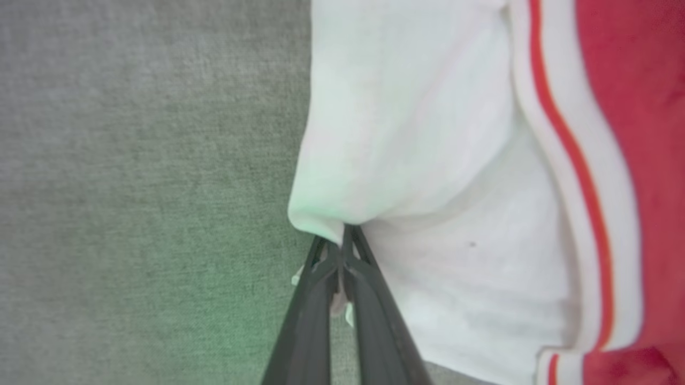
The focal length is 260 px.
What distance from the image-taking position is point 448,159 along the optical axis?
0.085 metres

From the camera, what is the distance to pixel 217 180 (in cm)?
8.5

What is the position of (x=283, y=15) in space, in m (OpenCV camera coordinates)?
(-0.018, -0.051, 0.078)

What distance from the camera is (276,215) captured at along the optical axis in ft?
0.287

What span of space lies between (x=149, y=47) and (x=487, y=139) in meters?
0.111

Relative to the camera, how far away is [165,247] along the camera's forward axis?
89mm

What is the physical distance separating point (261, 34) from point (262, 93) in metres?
0.018

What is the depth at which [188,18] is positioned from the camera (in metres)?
0.078

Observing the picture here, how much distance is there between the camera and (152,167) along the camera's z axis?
8.4 cm

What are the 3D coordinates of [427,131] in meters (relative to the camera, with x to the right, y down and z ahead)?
(0.027, -0.017, 0.083)

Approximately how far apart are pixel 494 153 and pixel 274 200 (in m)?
0.074

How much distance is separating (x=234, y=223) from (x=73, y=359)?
9.8 cm

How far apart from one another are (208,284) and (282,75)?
76 millimetres

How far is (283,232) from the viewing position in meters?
0.089

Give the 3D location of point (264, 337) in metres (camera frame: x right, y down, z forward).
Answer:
(-0.029, 0.058, 0.098)

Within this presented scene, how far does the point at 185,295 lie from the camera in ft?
0.306

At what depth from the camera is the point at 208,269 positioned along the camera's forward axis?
0.299ft

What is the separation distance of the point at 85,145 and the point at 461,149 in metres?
0.124
